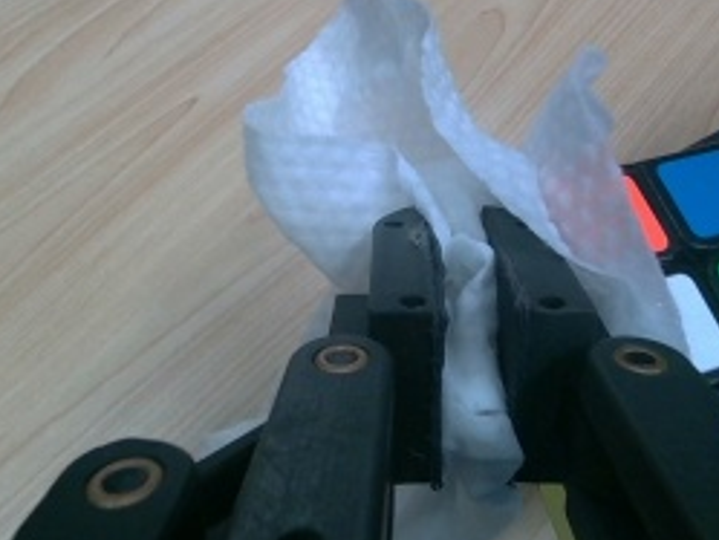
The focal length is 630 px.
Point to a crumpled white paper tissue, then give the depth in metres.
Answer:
(405, 154), 0.111 metres

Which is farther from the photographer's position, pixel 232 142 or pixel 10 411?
pixel 232 142

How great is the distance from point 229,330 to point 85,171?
8.7 cm

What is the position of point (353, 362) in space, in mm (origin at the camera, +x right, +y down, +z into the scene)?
(-1, 10, 72)

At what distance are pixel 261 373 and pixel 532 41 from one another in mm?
170

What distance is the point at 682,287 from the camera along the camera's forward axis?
0.310 ft

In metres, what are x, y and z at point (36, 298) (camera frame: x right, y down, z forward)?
(-0.105, 0.009, 0.209)

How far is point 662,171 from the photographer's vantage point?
98 millimetres

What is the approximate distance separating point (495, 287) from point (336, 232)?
0.104 feet

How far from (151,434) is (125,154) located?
105 millimetres

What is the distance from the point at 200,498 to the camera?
62mm

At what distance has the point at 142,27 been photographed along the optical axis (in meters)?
0.264

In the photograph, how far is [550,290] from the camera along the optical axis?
0.080 metres

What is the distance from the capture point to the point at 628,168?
0.091 meters

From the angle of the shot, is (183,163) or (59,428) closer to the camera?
(59,428)

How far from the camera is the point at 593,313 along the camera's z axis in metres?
0.075

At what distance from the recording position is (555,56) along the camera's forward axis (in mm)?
244

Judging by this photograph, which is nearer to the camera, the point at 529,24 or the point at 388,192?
the point at 388,192
